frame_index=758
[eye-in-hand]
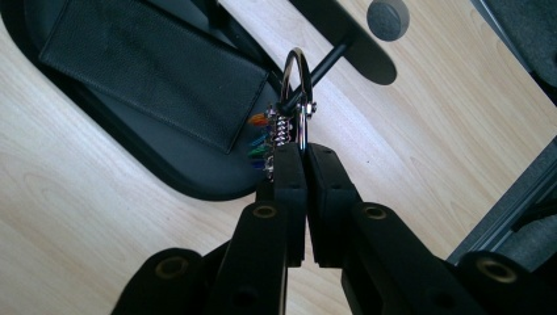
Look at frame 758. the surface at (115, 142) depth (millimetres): 283
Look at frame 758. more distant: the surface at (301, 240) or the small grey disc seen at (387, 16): small grey disc seen at (387, 16)
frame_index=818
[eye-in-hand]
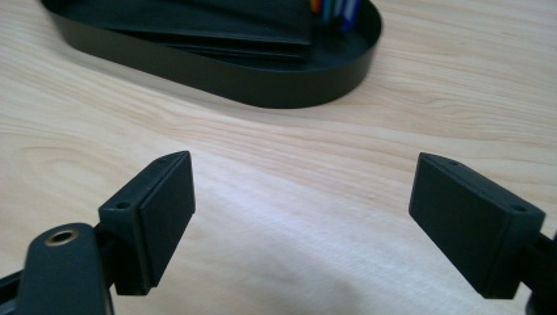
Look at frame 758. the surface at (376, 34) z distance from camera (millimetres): 311
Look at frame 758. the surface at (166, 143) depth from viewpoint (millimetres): 289
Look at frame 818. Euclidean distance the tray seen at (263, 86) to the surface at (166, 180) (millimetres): 117
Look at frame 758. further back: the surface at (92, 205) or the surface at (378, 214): surface at (92, 205)
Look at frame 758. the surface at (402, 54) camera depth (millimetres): 317
